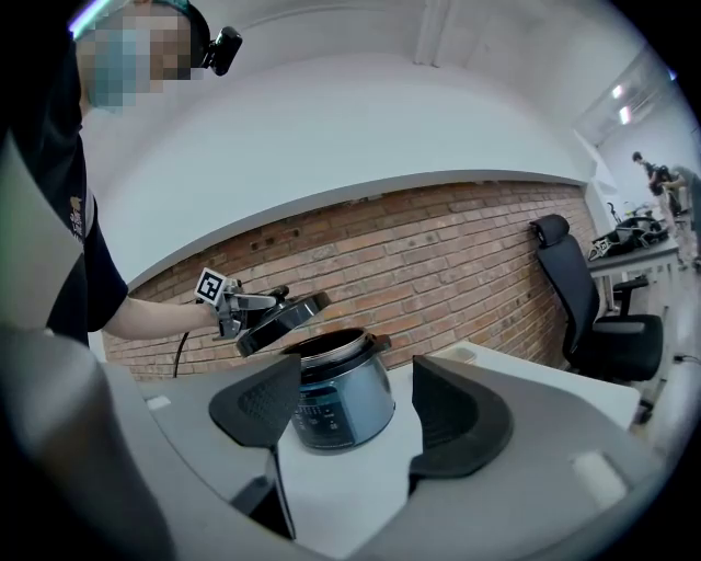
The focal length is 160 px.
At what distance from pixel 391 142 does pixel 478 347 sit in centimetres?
86.3

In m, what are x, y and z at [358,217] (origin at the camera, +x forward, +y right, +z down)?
(0.665, 0.027, -0.248)

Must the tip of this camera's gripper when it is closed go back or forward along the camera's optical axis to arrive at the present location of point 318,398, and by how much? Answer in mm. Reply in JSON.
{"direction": "forward", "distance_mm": 144}

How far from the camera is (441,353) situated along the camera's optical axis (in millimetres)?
514

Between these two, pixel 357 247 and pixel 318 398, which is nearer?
pixel 318 398

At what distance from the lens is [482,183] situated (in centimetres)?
70.0

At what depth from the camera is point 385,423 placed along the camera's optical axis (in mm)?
288

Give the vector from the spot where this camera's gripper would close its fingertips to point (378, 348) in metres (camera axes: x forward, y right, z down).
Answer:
(0.208, 0.060, 0.091)

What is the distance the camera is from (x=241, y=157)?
0.561 m

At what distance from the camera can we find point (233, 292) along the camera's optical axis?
0.320 m

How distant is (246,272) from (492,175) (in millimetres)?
1267

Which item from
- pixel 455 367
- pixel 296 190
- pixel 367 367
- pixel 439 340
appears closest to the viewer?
pixel 455 367

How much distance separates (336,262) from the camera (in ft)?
2.095

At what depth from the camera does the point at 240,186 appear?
0.536 meters

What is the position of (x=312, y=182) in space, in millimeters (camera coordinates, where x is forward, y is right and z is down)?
(534, -140, -337)

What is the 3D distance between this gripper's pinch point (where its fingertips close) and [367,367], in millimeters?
232

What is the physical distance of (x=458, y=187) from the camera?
0.691 metres

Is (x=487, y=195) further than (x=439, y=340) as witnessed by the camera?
Yes

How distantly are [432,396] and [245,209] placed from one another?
2.283ft

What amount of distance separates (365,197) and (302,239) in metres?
0.323

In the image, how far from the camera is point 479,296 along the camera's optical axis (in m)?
0.615

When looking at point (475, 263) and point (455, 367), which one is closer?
point (455, 367)

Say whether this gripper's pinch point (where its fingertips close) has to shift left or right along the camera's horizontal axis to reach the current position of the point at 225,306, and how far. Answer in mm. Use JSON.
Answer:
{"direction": "left", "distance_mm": 259}

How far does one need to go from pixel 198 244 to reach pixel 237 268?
0.202 metres

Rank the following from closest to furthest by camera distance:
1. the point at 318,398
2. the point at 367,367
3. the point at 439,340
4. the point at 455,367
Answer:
the point at 455,367
the point at 318,398
the point at 367,367
the point at 439,340

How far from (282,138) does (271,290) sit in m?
0.670

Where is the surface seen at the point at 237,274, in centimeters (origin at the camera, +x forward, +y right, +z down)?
(63.3, -49.7, -1.1)
